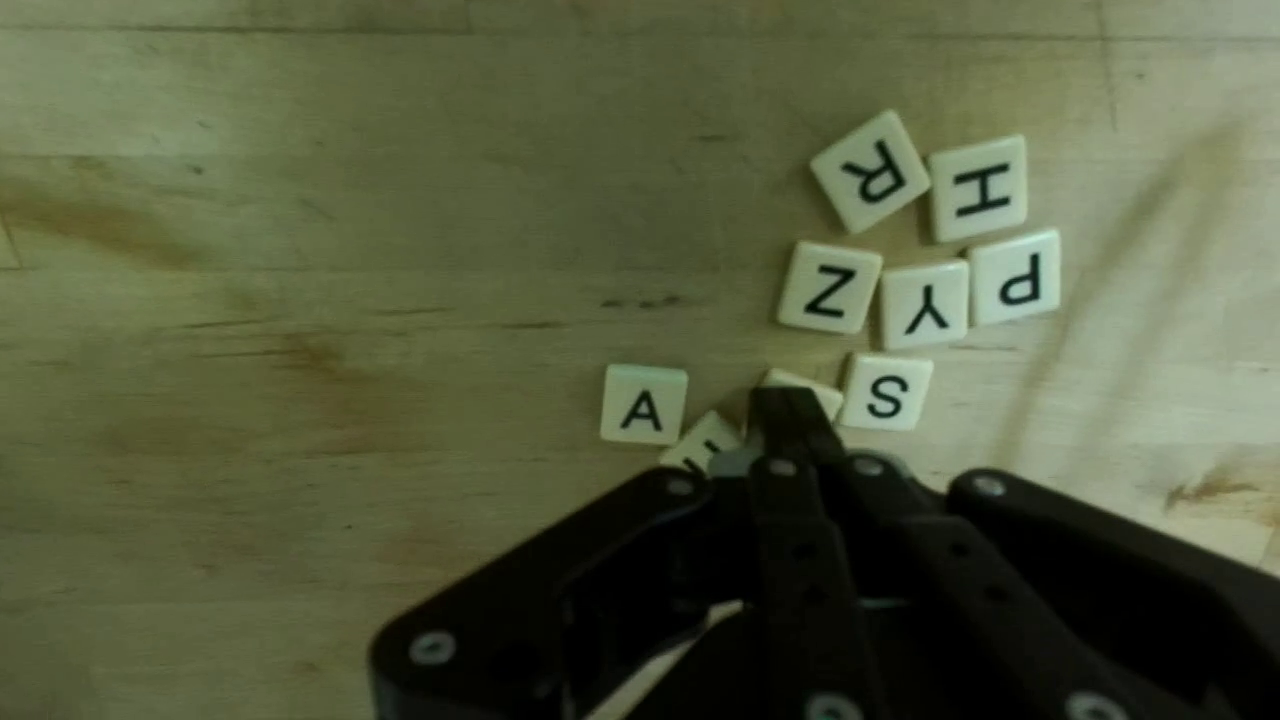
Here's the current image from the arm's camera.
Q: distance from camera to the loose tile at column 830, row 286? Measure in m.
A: 0.159 m
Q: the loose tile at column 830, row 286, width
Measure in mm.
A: 20 mm
